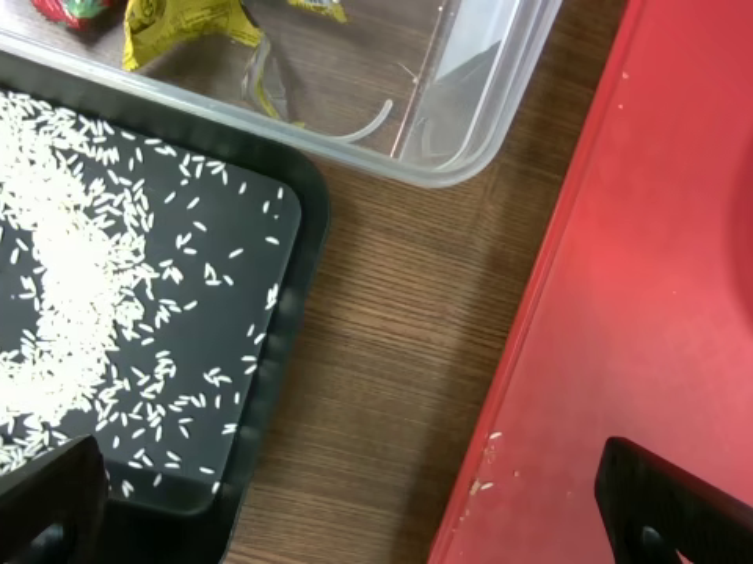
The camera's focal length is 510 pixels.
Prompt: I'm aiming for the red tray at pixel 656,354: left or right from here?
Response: Right

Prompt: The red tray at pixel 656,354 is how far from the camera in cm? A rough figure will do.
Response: 26 centimeters

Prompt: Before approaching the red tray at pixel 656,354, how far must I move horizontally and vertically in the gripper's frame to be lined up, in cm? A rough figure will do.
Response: 16 centimeters to the right, 8 centimeters down

